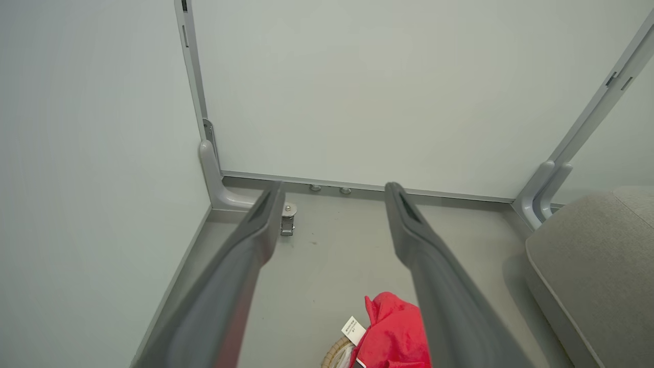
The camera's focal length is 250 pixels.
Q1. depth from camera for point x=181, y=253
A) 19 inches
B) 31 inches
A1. A

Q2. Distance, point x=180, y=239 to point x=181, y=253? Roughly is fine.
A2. 1 inch

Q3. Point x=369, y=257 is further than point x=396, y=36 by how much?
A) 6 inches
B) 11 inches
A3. A

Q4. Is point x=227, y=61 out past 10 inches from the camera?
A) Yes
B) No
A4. A

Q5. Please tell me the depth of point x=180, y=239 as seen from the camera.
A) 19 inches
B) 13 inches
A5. A

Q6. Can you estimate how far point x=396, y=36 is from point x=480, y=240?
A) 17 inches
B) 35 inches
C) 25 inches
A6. C

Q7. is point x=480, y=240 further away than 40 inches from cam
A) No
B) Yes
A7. A

